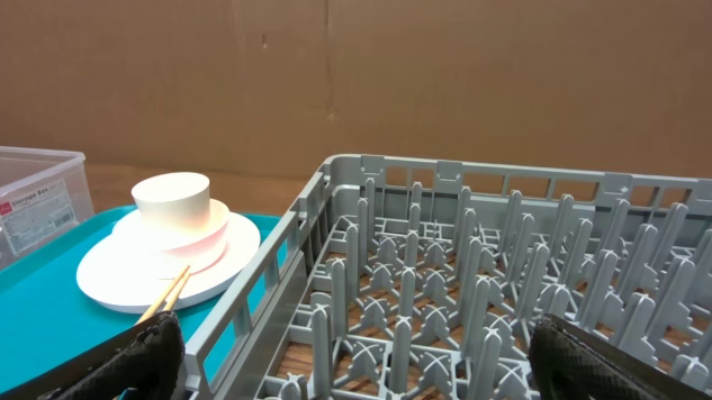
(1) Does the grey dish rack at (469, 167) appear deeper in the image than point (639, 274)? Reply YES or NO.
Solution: YES
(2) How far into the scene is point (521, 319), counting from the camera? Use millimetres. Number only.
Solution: 322
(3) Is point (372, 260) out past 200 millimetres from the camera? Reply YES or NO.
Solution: YES
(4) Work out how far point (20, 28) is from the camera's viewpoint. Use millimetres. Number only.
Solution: 630
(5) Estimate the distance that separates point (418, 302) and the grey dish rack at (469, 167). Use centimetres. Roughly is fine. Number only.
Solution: 16
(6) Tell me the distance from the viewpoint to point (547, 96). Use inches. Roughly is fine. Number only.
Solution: 21
